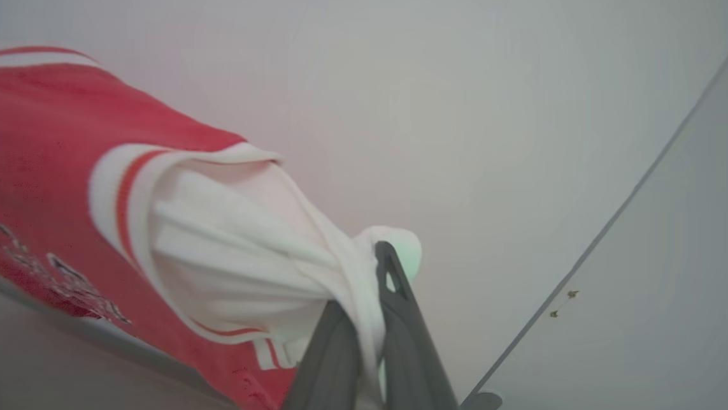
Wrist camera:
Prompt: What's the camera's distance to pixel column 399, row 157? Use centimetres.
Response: 28.9 cm.

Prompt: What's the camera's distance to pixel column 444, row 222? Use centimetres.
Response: 32.6 cm.

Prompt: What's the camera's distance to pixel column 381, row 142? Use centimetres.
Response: 28.4 cm.

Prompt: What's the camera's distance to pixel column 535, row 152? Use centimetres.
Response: 28.1 cm.

